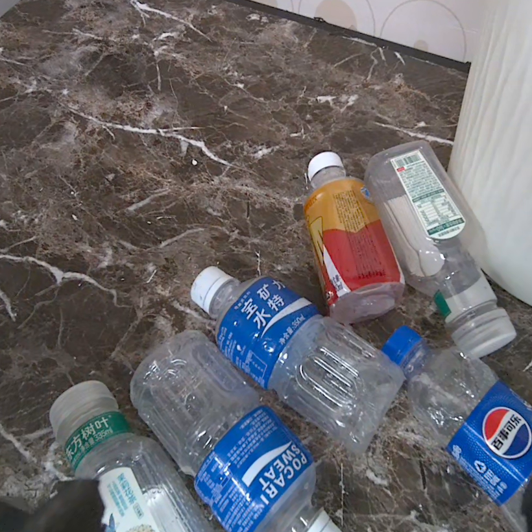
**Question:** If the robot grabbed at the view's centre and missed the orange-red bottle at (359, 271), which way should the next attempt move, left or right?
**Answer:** Right.

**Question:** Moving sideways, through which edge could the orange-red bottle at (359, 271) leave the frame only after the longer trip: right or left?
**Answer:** Left.

